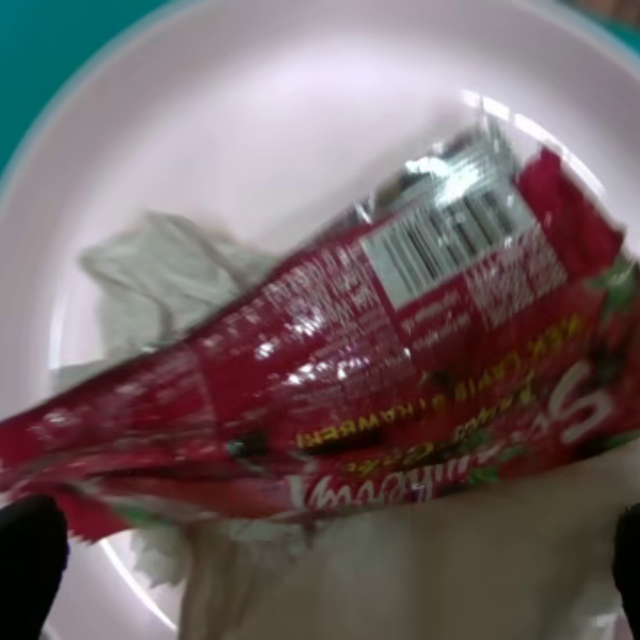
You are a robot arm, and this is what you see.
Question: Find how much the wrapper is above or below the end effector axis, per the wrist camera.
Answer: 20 millimeters up

